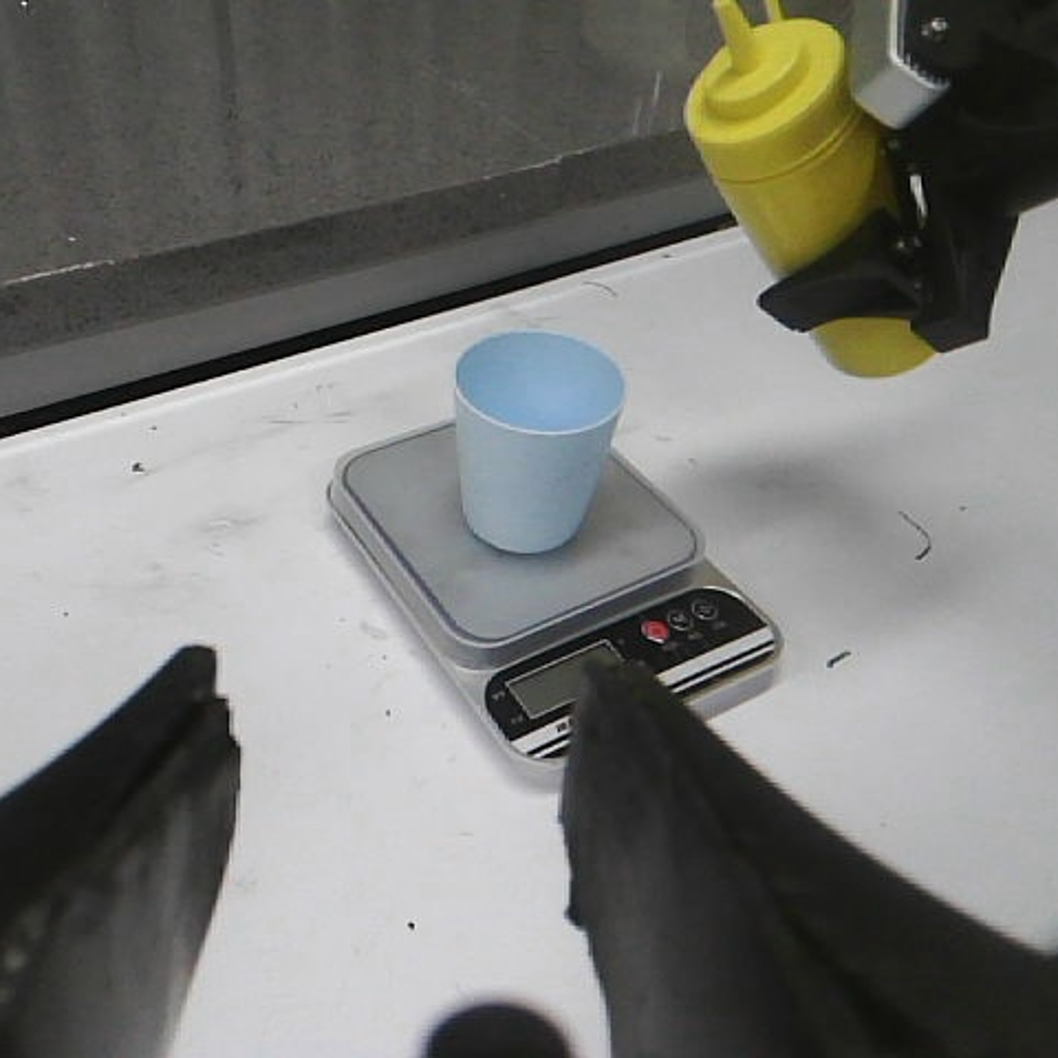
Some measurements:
The estimate for the length of the cup at 541,395 is 10.0 cm.
For the cup at 541,395, the width is 6.5 cm.
The cup at 541,395 lies at roughly 50.7 cm from the camera.
The direct distance between the cup at 541,395 and the bottle at 790,153 works out to 16.2 cm.
